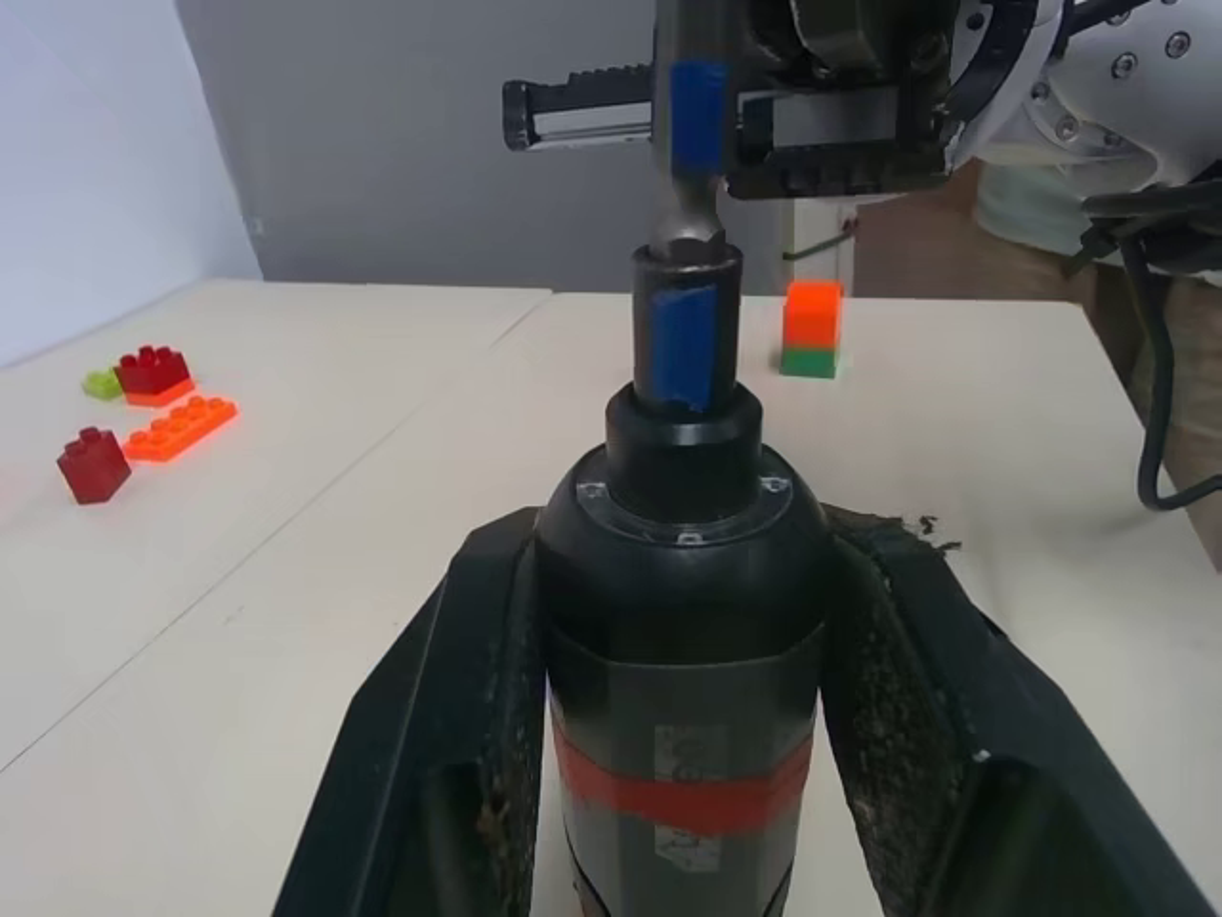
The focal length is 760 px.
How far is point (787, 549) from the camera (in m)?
0.076
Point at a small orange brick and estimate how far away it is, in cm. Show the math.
Pixel: (812, 304)
Edges: (785, 315), (839, 315)
Apparent span = 839 - 785 = 54 px
Real span: about 3.2 cm
Depth = focal length * real span / apparent span = 760 * 3.2 / 54 = 45.0 cm
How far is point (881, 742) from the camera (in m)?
0.073
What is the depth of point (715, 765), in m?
0.082
